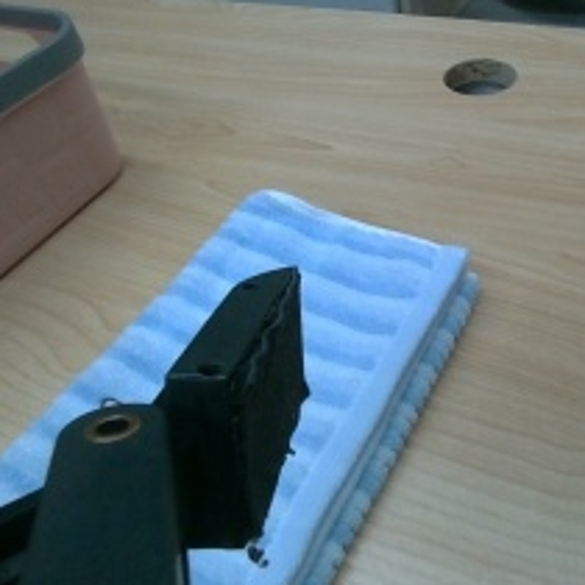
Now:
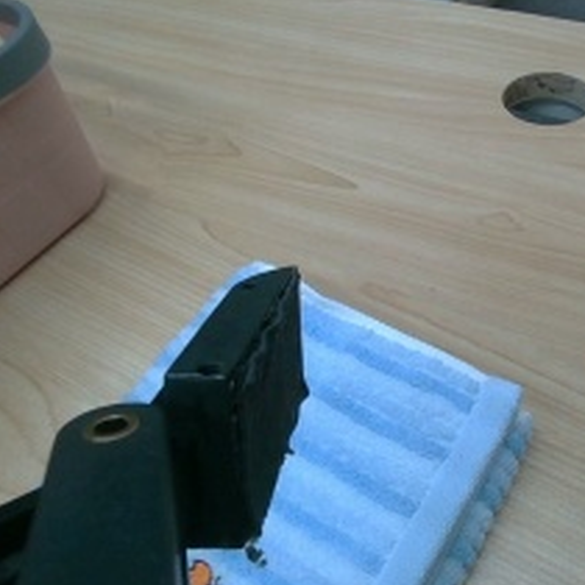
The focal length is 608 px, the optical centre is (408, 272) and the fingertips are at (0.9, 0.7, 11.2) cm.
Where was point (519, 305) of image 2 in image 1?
[466, 214]
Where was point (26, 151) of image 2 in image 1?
[65, 125]
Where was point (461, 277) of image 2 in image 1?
[418, 200]
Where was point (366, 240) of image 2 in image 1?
[342, 183]
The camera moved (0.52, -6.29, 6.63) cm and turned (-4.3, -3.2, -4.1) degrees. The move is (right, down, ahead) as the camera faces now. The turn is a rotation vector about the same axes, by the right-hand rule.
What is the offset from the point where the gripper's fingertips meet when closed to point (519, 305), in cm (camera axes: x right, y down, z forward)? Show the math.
Match in image 1: (466, 214)
Lens distortion: small
With the camera's turn undone = (466, 214) rotated by (4.3, 3.2, 4.1) degrees = (507, 173)
Disparity in y = 173 - 305 = -132 px
Pixels from centre = 173 - 272 = -99 px
Depth = (focal length * move down - pixels from centre * move ahead) / disparity = (608 * (-6.29) - (-99) * 6.63) / (-132) = (-3824.32 - (-656.37)) / (-132) = -3167.95 / (-132) = 24.0 cm
Right of the camera = (x - centre x) * depth / focal length = (519 - 408) * 24.0 / 608 = 4.4 cm
Down from the camera = (y - centre y) * depth / focal length = (305 - 272) * 24.0 / 608 = 1.3 cm
From the fingertips = (right, down, depth) - fingertips = (4.4, 1.3, 24.0) - (0.9, 0.7, 11.2) = (3.5, 0.6, 12.8) cm
Between the fingers? no
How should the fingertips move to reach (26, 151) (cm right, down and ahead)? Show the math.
Match in image 1: (65, 125)
Lens distortion: small
With the camera's turn undone = (65, 125) rotated by (4.3, 3.2, 4.1) degrees = (114, 58)
Disparity in y = 58 - 151 = -93 px
Pixels from centre = 58 - 272 = -214 px
Depth = (focal length * move down - pixels from centre * move ahead) / disparity = (608 * (-6.29) - (-214) * 6.63) / (-93) = (-3824.32 - (-1418.82)) / (-93) = -2405.5 / (-93) = 25.9 cm
Right of the camera ~ -16.5 cm
Down from the camera ~ -5.2 cm
From the fingertips = (right, down, depth) - fingertips = (-16.5, -5.2, 25.9) - (0.9, 0.7, 11.2) = (-17.4, -5.9, 14.7) cm
Between the fingers? no
